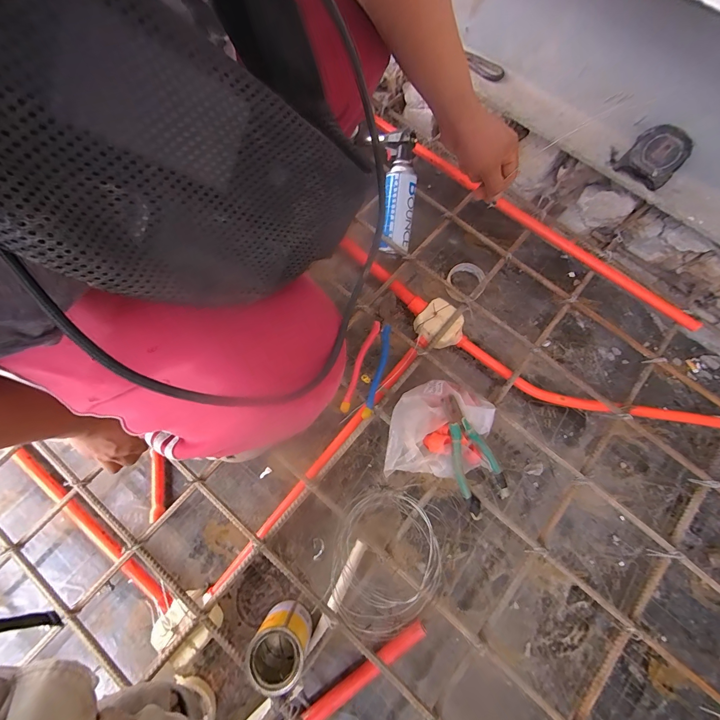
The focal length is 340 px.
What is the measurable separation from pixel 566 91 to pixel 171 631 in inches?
46.29

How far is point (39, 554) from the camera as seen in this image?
595 mm

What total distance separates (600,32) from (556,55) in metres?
0.065

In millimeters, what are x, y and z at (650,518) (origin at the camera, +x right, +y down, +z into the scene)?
(564, 309, 653)

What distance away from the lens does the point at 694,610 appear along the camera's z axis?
2.002ft

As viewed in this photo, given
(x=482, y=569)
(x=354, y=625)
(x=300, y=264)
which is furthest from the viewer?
(x=482, y=569)

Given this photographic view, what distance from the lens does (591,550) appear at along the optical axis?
0.629m

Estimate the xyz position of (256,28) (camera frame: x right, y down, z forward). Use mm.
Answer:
(-52, -165, 167)

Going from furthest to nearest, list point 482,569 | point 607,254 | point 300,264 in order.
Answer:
1. point 607,254
2. point 482,569
3. point 300,264

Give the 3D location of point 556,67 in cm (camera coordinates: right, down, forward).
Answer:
(35.6, -53.0, 60.9)

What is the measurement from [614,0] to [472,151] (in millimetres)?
352

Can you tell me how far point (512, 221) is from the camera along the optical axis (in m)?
0.852

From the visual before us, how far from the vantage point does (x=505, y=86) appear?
68.7 cm

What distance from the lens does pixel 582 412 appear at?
2.321ft

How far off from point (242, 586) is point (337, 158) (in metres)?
0.669

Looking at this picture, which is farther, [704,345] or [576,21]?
[704,345]

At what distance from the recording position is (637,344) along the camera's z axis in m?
0.676

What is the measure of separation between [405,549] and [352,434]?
23.5 cm

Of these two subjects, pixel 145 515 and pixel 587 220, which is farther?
pixel 587 220

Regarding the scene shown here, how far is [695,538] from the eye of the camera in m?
0.643

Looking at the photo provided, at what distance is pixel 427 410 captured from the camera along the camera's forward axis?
0.604 meters

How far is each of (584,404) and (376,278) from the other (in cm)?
49.9

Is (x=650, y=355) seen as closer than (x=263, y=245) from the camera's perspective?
No
